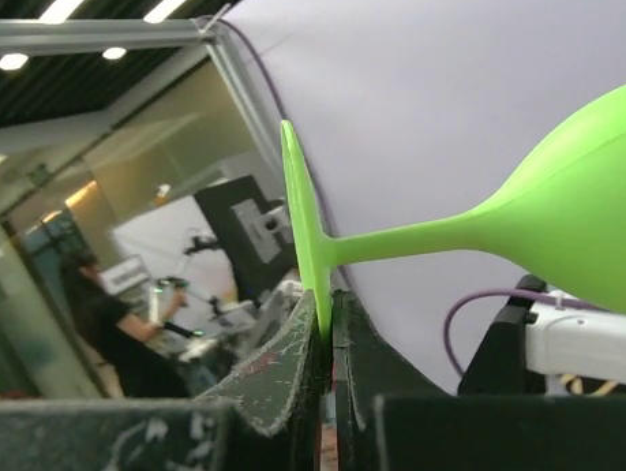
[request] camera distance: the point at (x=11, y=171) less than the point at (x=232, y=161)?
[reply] no
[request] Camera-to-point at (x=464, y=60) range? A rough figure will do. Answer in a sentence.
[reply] I'd estimate 29 inches.
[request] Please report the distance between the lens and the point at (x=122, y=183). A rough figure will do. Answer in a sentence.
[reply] I'd say 184 inches.
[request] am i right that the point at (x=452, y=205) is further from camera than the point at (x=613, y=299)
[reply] yes
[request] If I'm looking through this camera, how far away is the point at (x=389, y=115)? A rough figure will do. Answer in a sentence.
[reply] The depth is 33 inches.
